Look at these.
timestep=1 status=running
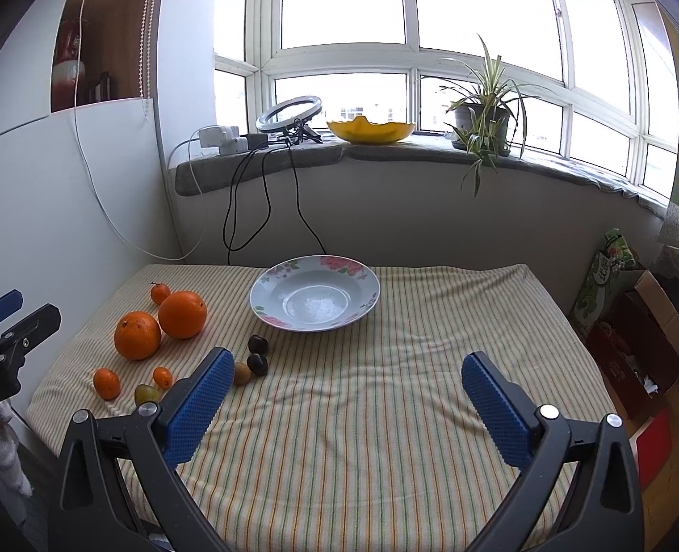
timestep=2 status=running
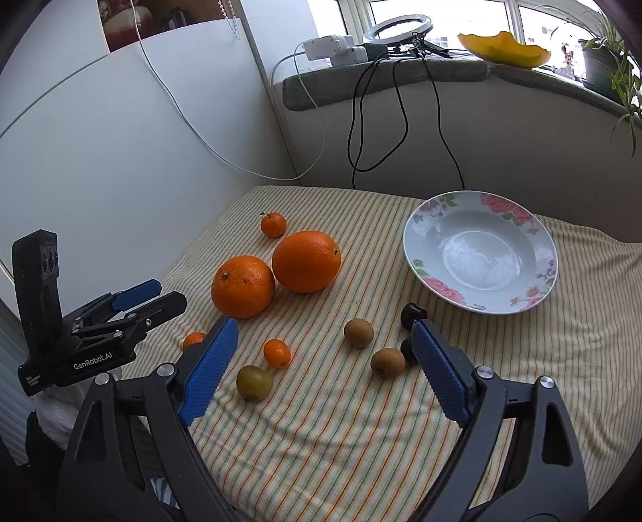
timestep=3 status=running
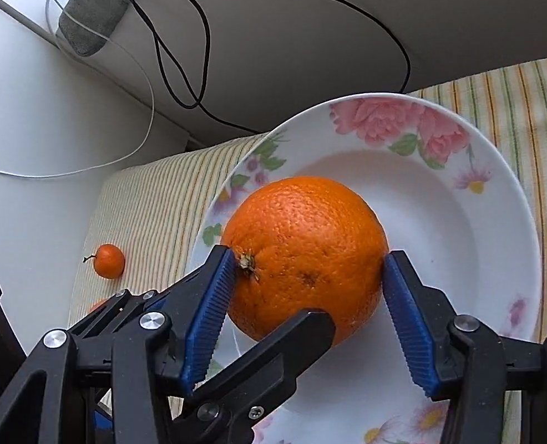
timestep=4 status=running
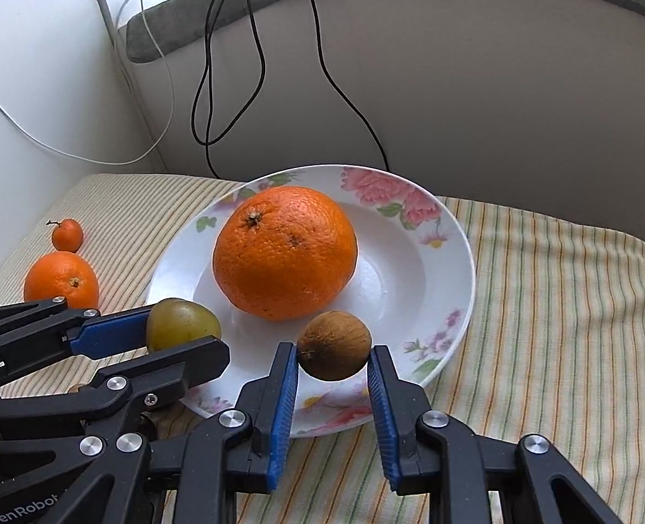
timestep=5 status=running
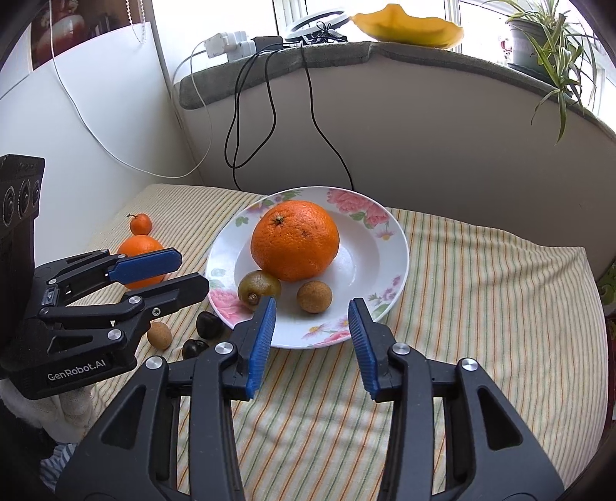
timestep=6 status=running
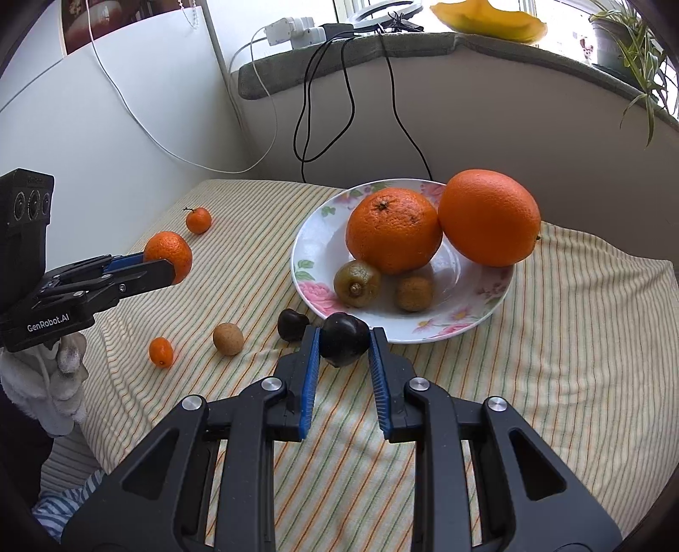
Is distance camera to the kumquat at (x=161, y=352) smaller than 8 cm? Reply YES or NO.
NO
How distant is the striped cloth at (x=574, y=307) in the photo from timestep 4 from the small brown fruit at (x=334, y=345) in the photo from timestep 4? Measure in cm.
Just about 15.0 cm.
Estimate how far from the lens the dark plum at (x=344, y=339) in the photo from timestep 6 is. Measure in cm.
10.9 cm, roughly.
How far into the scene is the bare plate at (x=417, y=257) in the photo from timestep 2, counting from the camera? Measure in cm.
I'd say 23.4 cm.
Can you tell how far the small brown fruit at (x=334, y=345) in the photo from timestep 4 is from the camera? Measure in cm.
Close to 11.1 cm.
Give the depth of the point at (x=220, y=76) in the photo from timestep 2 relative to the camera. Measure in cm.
Estimated at 36.9 cm.
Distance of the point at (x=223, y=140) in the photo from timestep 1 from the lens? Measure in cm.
It's roughly 53.9 cm from the lens.
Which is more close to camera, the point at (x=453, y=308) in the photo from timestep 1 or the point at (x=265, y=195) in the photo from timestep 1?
The point at (x=453, y=308) in the photo from timestep 1 is nearer.
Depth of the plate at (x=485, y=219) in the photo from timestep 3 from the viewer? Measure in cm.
That's 10.8 cm.
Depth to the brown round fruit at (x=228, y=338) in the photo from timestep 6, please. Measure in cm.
18.3 cm, roughly.
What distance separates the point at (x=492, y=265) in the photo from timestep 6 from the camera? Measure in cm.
I'd estimate 15.5 cm.
